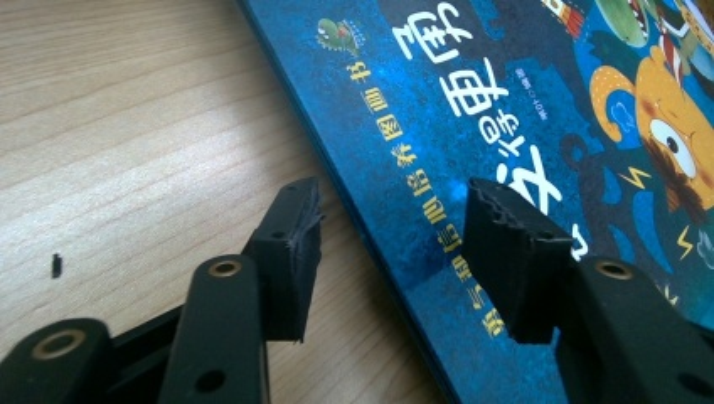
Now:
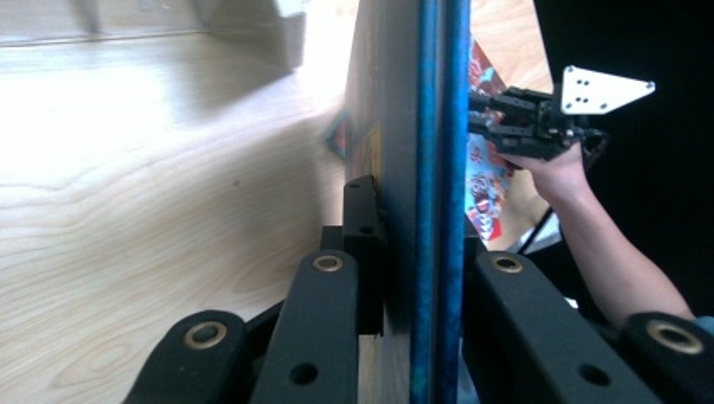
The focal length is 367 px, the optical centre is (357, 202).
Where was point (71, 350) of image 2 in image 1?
out of view
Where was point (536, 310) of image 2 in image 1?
on the gripper
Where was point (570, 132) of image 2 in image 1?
out of view
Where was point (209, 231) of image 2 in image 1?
out of view
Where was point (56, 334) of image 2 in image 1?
out of view
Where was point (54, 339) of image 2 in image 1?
out of view
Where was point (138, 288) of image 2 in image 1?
out of view
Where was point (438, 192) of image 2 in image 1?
moved
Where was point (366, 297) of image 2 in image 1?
on the gripper
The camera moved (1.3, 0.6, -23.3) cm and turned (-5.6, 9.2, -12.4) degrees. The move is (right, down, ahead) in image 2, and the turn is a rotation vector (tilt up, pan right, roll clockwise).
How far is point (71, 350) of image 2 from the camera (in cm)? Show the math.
Match in image 1: out of view, so can't triangulate
Depth: about 24.3 cm
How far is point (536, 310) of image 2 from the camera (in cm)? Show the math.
Match in image 1: it moves with the camera, so can't triangulate
Depth: about 6.2 cm
